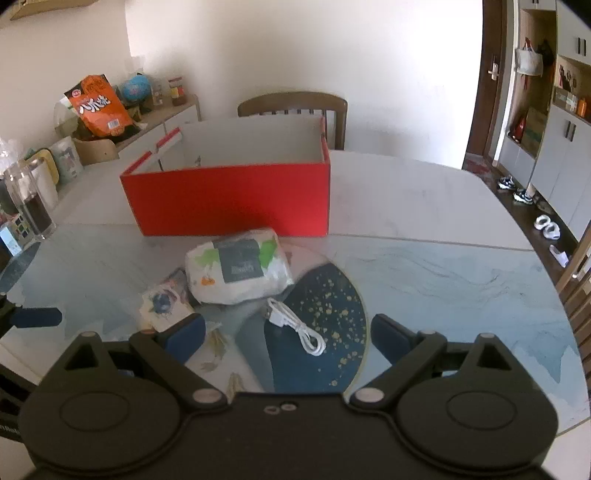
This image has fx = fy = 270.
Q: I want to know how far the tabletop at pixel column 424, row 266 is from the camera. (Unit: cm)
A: 31.5
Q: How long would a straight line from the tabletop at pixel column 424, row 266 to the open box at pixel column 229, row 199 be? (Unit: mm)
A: 255
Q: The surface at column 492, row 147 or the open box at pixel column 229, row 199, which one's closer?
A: open box at pixel column 229, row 199
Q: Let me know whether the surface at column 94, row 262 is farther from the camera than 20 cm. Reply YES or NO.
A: YES
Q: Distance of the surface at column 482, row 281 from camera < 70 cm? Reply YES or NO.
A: YES
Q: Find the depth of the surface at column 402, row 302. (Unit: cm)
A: 27.9
